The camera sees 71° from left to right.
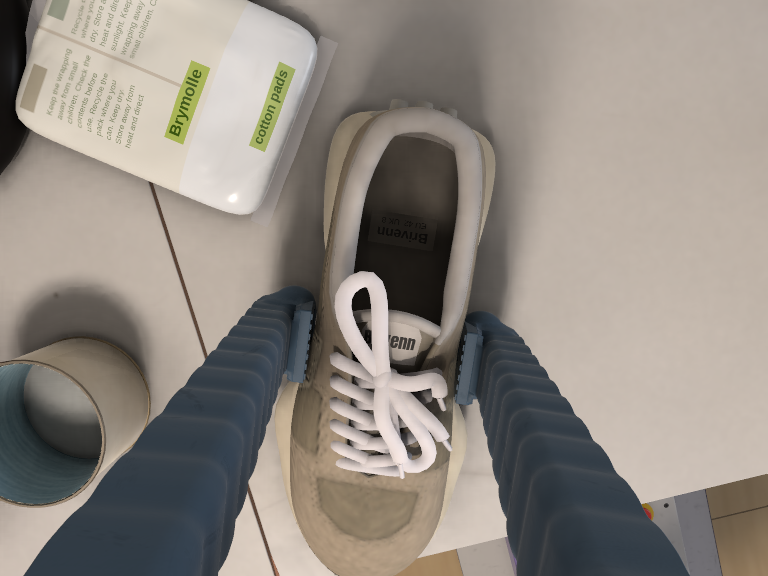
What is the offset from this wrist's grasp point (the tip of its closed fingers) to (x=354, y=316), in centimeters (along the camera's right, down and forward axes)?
(-1.3, -1.8, -6.8)

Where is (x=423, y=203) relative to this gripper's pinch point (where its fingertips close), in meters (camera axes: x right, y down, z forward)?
(0.022, -0.078, -0.003)

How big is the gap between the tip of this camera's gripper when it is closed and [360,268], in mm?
44

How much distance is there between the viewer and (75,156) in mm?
329

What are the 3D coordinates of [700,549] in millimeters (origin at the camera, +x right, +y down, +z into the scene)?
(627, 518, 1060)

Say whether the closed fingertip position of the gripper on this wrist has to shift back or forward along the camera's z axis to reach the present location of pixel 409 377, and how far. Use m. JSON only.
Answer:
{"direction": "back", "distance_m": 0.069}

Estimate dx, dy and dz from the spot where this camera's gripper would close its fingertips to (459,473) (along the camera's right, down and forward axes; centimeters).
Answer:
(5.0, 9.2, 5.3)

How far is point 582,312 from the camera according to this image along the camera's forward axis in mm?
340

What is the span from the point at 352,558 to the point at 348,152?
0.715ft

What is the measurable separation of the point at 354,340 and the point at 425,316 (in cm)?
9.1

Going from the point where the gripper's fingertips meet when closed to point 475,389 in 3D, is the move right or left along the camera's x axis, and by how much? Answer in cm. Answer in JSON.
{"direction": "right", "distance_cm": 4.6}

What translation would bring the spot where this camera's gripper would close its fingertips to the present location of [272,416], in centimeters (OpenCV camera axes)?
(-7.3, 5.3, 4.9)

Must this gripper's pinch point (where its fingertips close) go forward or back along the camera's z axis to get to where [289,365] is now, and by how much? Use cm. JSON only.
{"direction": "back", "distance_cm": 3.3}

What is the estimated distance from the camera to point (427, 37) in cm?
31.8

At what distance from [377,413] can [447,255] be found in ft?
0.342

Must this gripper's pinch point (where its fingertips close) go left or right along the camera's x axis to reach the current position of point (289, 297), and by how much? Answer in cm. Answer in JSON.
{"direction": "left", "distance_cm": 5.1}

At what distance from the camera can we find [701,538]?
105.7 centimetres

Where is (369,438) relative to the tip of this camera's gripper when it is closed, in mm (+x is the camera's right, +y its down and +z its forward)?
(-8, 44, -37)

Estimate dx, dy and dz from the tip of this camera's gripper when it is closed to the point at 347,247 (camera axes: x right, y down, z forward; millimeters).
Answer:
(-17, -49, -57)

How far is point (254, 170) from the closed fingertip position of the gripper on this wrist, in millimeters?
123
